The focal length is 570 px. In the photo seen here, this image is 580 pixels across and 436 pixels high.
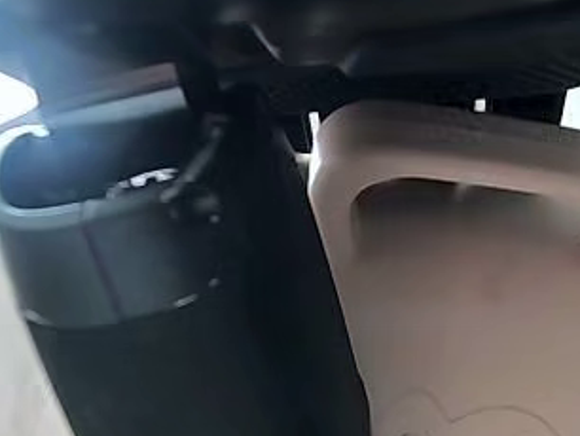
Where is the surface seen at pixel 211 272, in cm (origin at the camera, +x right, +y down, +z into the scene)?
(-0.7, 0.5, 5.3)

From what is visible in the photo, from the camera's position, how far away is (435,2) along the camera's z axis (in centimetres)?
4.8

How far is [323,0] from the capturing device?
4.9cm

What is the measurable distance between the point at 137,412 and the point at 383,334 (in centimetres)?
4.1

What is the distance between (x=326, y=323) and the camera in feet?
0.213

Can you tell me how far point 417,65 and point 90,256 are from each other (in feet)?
0.115

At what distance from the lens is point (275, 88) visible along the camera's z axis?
0.210 feet

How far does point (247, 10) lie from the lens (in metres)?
0.052

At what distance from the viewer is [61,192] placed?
58mm

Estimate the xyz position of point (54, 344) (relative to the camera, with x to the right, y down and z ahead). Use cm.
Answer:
(-2.1, 1.2, 5.5)

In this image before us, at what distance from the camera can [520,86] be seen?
0.067m

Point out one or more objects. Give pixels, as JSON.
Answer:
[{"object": "mug", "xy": [569, 385]}]

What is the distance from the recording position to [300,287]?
6.1 cm
